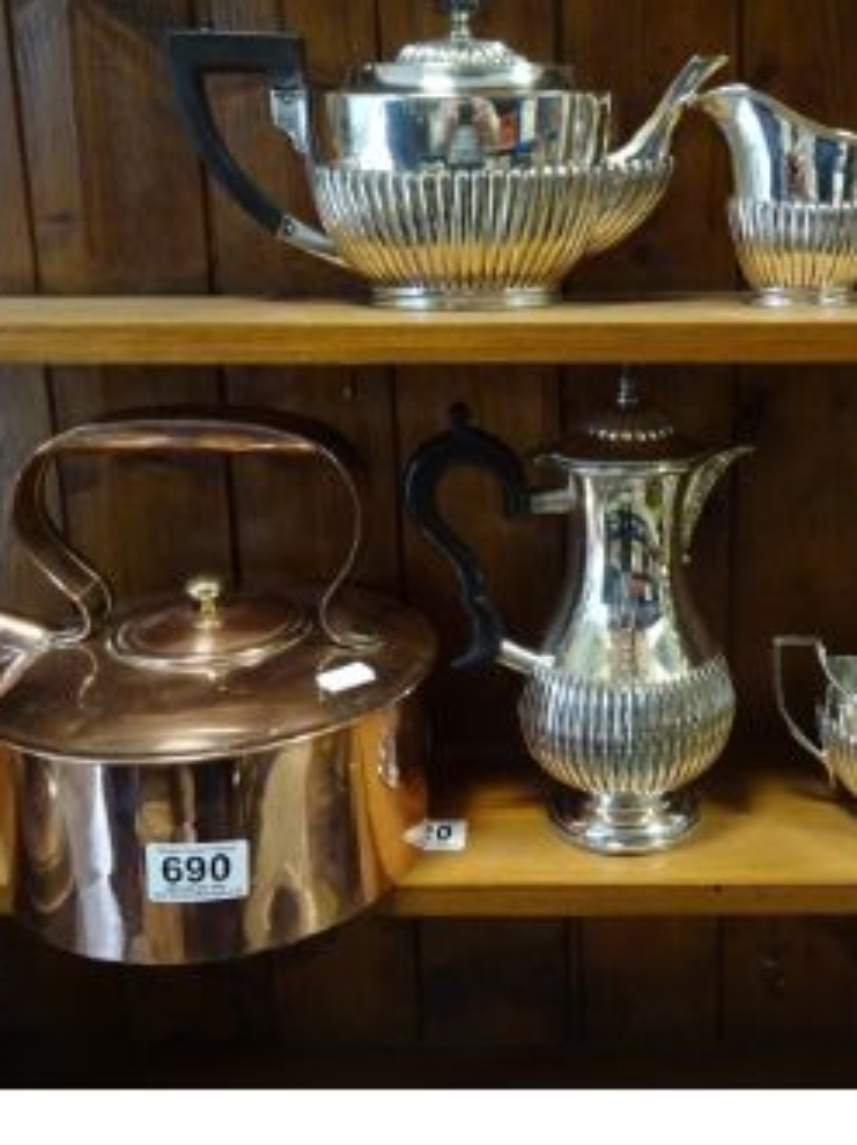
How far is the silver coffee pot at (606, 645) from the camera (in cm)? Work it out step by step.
Opposite edges: (624, 371), (624, 855)
Physical size ≈ 29.2 cm
Apparent size = 855 − 371 = 484 px
Focal length ≈ 1250 px
Distance = focal length × physical size / apparent size = 1250 × 29.2 / 484 = 75.4 cm
